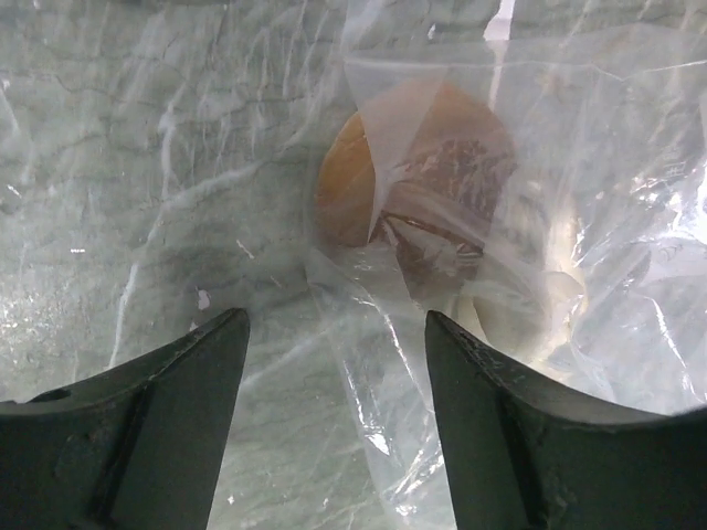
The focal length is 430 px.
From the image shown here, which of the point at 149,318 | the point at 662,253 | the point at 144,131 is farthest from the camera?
the point at 662,253

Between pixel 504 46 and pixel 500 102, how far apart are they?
0.059 ft

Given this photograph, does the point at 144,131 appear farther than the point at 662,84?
No

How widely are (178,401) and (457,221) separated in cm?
11.4

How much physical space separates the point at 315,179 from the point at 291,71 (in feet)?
0.110

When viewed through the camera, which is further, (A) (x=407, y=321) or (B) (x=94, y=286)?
(A) (x=407, y=321)

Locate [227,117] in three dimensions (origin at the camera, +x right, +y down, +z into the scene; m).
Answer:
(-0.037, -0.044, 0.126)

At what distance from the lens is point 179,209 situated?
0.131 m

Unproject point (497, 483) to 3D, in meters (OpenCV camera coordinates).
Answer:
(0.023, 0.034, 0.068)

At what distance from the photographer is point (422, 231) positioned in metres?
0.158

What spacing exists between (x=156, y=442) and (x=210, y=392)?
1.10 inches

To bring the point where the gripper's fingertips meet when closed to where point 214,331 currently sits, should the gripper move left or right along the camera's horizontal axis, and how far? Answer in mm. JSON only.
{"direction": "left", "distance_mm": 39}

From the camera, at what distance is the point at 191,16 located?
11.3 cm

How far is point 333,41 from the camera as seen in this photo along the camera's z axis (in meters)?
0.128

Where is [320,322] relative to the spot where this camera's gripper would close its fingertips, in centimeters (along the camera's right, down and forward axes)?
(-1.3, 0.2, 1.7)

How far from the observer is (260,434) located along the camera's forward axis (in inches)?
6.95

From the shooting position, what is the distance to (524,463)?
0.058 m

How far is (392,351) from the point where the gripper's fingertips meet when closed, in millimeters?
42

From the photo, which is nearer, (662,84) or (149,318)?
(149,318)

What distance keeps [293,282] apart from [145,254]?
0.161 ft

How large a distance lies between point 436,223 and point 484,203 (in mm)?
22

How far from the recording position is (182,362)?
0.097m

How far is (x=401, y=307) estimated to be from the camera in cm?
17.3

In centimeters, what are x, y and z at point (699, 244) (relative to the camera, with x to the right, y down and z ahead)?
(18.9, -1.3, 23.2)

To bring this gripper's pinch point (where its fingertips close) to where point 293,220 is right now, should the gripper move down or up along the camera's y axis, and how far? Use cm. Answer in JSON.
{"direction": "up", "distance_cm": 3.5}

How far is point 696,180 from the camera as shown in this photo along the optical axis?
212 mm

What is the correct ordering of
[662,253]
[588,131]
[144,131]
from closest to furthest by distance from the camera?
[144,131], [588,131], [662,253]
